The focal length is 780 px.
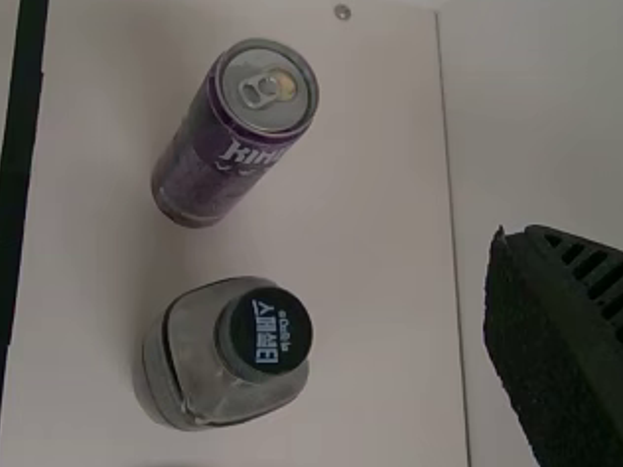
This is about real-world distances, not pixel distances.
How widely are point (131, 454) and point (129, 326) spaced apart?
0.075 metres

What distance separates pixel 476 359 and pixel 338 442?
0.372 ft

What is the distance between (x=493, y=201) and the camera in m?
0.542

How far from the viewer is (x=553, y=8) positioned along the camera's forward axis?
0.499 meters

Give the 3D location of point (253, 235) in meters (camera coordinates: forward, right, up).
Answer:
(0.520, -0.039, -0.001)

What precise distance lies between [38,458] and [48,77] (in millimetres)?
238

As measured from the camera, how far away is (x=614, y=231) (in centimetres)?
43.3

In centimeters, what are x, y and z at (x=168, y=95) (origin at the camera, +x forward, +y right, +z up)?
(52.6, -9.8, 9.5)

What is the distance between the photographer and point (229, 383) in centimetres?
34.1

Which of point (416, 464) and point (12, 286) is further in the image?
point (416, 464)

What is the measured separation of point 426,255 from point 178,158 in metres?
0.212

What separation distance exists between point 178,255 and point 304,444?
0.143 metres

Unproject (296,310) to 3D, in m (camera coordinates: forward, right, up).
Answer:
(0.338, -0.007, -0.033)

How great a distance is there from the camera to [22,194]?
469mm

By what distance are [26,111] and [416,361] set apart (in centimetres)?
30.8

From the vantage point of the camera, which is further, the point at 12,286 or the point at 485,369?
the point at 485,369

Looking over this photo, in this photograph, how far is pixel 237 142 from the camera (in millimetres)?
382

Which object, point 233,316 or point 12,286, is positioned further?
point 12,286

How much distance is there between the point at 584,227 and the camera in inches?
17.98

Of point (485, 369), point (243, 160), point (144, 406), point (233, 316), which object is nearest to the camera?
point (233, 316)

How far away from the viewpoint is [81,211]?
0.480 m

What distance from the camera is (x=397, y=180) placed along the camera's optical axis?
577 mm

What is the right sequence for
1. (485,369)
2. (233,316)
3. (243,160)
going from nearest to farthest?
(233,316)
(243,160)
(485,369)
